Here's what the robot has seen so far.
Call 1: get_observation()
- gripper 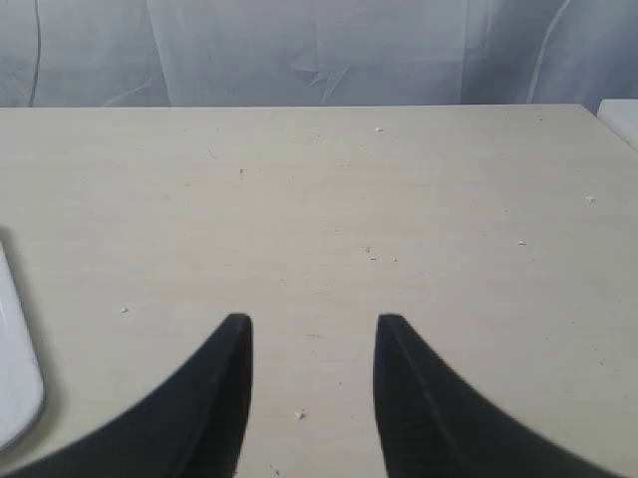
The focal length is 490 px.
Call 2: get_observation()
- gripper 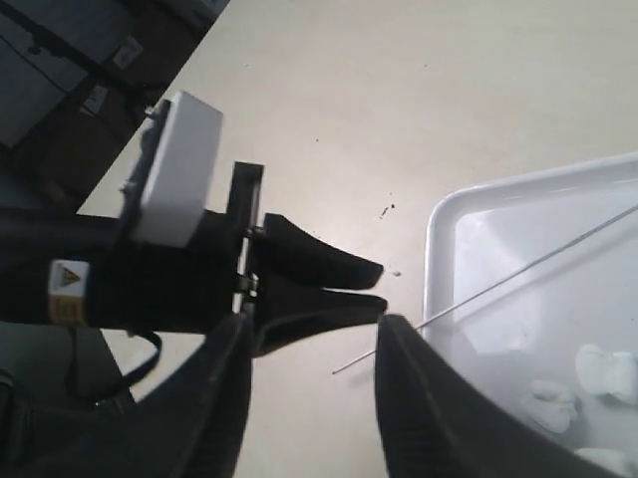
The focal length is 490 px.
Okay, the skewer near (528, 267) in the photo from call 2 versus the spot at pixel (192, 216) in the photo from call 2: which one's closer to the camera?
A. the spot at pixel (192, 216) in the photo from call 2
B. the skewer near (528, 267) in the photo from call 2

A

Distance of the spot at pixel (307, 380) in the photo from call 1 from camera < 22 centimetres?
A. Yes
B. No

B

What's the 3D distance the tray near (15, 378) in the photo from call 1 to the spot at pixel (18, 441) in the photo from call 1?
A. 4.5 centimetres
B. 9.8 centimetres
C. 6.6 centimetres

A

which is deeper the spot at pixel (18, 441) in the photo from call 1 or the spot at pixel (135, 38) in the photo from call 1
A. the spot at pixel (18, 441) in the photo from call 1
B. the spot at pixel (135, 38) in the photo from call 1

B

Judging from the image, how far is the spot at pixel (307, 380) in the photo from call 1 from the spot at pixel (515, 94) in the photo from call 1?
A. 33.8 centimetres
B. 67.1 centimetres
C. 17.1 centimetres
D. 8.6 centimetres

B

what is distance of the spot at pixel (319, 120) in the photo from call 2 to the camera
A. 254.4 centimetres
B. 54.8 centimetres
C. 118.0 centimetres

B

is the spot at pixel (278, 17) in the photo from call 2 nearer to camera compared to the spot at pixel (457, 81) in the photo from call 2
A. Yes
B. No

B

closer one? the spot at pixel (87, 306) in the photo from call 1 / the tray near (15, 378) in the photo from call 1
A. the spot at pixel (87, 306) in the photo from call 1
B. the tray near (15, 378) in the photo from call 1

B

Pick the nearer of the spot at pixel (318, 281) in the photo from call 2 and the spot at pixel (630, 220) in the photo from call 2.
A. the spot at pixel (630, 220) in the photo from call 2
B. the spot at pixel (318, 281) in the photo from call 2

B

